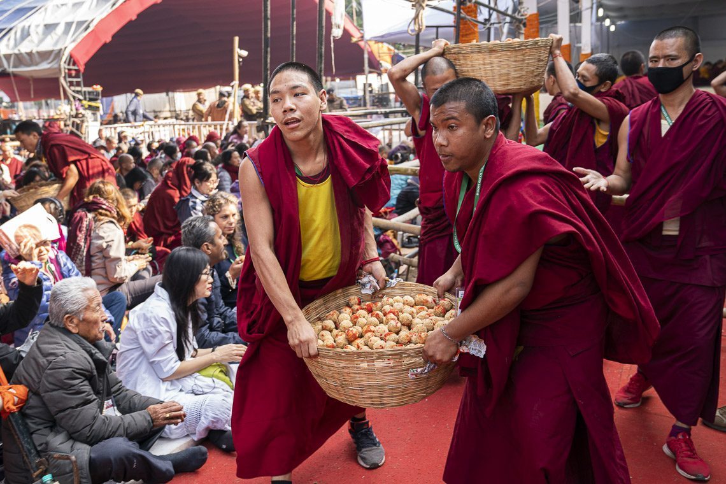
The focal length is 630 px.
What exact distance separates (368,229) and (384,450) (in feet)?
3.77

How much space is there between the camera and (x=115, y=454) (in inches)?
112

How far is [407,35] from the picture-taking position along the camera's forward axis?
1672 centimetres

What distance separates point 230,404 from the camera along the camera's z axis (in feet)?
11.4

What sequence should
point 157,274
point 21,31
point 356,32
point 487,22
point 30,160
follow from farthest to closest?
point 356,32 → point 21,31 → point 487,22 → point 30,160 → point 157,274

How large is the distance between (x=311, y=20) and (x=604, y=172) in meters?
20.2

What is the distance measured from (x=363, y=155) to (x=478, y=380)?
3.77 feet

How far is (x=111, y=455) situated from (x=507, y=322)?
6.18ft

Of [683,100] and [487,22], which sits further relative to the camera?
[487,22]

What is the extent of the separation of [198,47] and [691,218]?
71.0 feet

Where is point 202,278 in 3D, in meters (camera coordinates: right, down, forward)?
(-0.90, 0.20, 3.54)

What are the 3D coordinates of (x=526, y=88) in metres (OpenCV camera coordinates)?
(0.90, -0.84, 3.49)

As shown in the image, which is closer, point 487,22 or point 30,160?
point 30,160

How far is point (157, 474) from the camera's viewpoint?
2951mm

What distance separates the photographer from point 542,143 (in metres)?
4.53

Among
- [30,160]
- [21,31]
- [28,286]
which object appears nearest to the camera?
[28,286]

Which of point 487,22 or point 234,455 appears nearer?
point 234,455

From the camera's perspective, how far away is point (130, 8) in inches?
573

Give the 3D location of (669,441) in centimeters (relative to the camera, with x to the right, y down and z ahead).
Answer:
(149, 97, 309)

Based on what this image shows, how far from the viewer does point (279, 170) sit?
2633 mm

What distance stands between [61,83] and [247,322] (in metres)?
12.6

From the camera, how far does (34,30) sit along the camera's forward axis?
13.7 m

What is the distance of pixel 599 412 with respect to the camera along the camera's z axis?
2.18 meters
